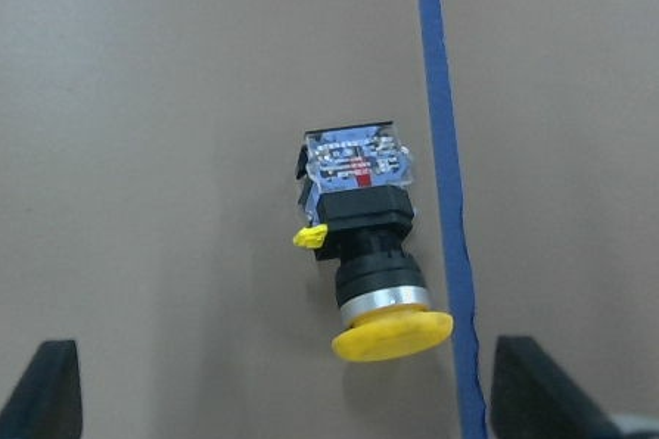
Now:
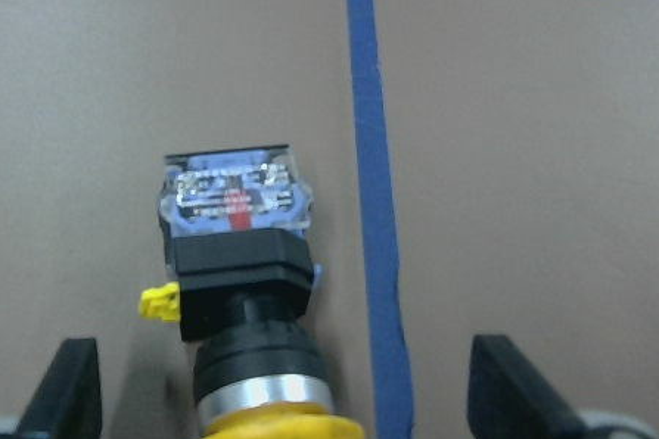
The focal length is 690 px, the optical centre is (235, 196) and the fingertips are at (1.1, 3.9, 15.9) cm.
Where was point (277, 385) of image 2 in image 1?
[398, 293]
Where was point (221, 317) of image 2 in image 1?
[355, 247]
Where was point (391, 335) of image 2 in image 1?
[458, 253]
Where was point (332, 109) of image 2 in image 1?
[409, 79]
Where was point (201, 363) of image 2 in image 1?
[342, 278]
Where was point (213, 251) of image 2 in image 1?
[348, 203]
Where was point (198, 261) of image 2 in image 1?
[339, 210]
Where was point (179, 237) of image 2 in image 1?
[323, 194]
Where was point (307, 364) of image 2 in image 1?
[415, 278]
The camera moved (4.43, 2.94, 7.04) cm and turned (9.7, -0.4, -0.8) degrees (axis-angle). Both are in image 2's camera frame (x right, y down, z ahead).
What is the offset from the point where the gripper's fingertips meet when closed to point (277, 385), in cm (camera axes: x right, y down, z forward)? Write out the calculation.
Same point in image 1: (398, 293)
Lens distortion: small
With the camera's turn undone = (398, 293) rotated by (-9.7, 0.4, 0.8) degrees = (407, 419)
Shift in x = 407 - 277 = 130 px
Pixels from centre = 407 - 235 = 172 px
Depth = (focal length * move right - pixels from centre * move ahead) / shift = (690 * 4.43 - 172 * 7.04) / 130 = (3056.7 - 1210.88) / 130 = 1845.82 / 130 = 14.2 cm
Right of the camera = (x - centre x) * depth / focal length = (277 - 235) * 14.2 / 690 = 0.9 cm
Down from the camera = (y - centre y) * depth / focal length = (385 - 196) * 14.2 / 690 = 3.9 cm
Offset = (right, down, depth) - fingertips = (0.9, 3.9, 14.2) - (1.1, 3.9, 15.9) = (-0.2, 0.0, -1.7) cm
Between the fingers? yes
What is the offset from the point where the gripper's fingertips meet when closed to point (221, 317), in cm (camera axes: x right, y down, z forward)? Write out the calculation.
Same point in image 1: (355, 247)
Lens distortion: small
With the camera's turn undone = (355, 247) rotated by (-9.7, 0.4, 0.8) degrees = (362, 369)
Shift in x = 362 - 221 = 141 px
Pixels from centre = 362 - 235 = 127 px
Depth = (focal length * move right - pixels from centre * move ahead) / shift = (690 * 4.43 - 127 * 7.04) / 141 = (3056.7 - 894.08) / 141 = 2162.62 / 141 = 15.3 cm
Right of the camera = (x - centre x) * depth / focal length = (221 - 235) * 15.3 / 690 = -0.3 cm
Down from the camera = (y - centre y) * depth / focal length = (317 - 196) * 15.3 / 690 = 2.7 cm
Offset = (right, down, depth) - fingertips = (-0.3, 2.7, 15.3) - (1.1, 3.9, 15.9) = (-1.4, -1.2, -0.6) cm
Between the fingers? maybe
